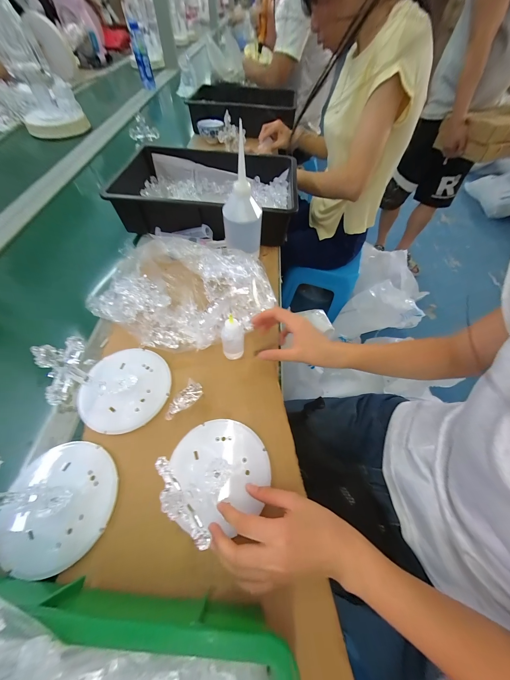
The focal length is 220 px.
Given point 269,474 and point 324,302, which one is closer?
point 269,474

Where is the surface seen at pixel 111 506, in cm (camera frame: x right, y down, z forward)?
(-17.3, 20.0, 26.8)

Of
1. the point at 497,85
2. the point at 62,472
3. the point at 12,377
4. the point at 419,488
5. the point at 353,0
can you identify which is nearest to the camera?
the point at 62,472

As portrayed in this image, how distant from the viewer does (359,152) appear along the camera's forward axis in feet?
1.90

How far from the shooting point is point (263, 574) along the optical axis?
20.5cm

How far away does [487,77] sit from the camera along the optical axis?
861 millimetres

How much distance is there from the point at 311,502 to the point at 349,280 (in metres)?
0.87

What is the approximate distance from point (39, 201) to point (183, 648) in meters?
1.10

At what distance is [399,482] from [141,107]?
192.9 centimetres

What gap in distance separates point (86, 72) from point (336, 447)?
259.9cm

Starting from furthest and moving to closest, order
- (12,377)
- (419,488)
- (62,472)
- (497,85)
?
1. (497,85)
2. (12,377)
3. (419,488)
4. (62,472)

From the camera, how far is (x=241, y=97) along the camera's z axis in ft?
3.13

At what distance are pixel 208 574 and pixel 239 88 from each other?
1.45m

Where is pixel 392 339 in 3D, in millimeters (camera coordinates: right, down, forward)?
(724, -2, 1181)

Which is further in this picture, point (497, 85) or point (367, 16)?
point (497, 85)

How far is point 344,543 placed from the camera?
22.4cm

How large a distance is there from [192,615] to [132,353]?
314mm

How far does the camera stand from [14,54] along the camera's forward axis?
2.536 feet

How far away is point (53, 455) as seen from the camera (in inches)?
11.34

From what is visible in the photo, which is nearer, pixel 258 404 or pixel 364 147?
pixel 258 404

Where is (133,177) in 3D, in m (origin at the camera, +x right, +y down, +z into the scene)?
(-0.293, -0.394, 0.541)

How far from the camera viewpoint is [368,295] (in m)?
0.93

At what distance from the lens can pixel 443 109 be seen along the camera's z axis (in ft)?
3.25
